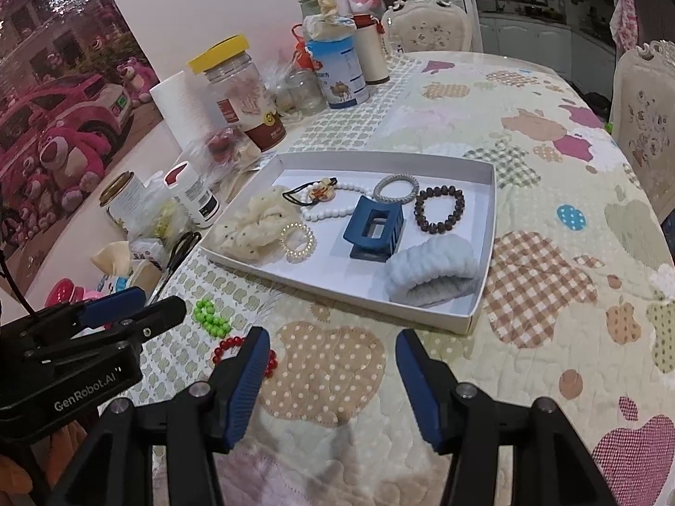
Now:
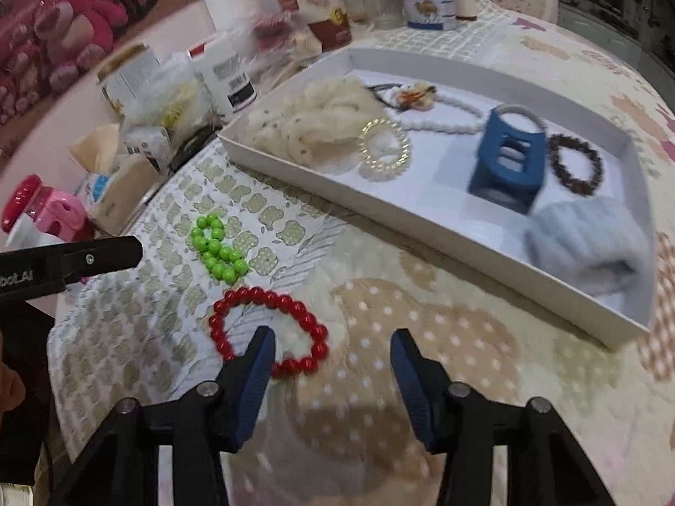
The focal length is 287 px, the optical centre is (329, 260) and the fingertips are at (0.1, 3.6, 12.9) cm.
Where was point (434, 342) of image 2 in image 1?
[330, 349]
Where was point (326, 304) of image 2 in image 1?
[274, 340]
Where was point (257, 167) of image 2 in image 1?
[227, 264]
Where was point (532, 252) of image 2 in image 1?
[385, 287]
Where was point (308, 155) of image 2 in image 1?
[255, 253]
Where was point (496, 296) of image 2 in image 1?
[367, 318]
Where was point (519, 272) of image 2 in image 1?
[371, 303]
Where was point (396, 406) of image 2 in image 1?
[313, 385]
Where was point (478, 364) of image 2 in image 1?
[357, 357]
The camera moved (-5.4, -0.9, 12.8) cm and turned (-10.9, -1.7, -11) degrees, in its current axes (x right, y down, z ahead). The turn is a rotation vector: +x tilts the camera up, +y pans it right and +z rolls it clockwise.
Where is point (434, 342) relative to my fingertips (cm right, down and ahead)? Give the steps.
Match in image 1: (330, 349)
Lens distortion: too large to triangulate
Depth by eye ≈ 13.2 cm
Right of the camera ≈ 5.2 cm
Down from the camera ≈ 4.1 cm
Offset = (right, down, depth) - fingertips = (5.2, 4.1, 13.2) - (0.1, 3.6, 12.9) = (5.1, 0.5, 0.3) cm
Is that point where the fingertips would close? no
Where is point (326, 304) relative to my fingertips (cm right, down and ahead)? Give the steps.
Match in image 1: (274, 340)
Lens distortion: too large to triangulate
Depth by eye ≈ 15.7 cm
Right of the camera = (x - centre x) * depth / focal length = (326 - 329) * 15.7 / 287 = -0.2 cm
Down from the camera = (y - centre y) * depth / focal length = (304 - 260) * 15.7 / 287 = 2.4 cm
Offset = (right, down, depth) - fingertips = (-0.2, 2.4, 15.7) - (0.1, 3.6, 12.9) = (-0.3, -1.2, 2.8) cm
Is that point where the fingertips would close? no
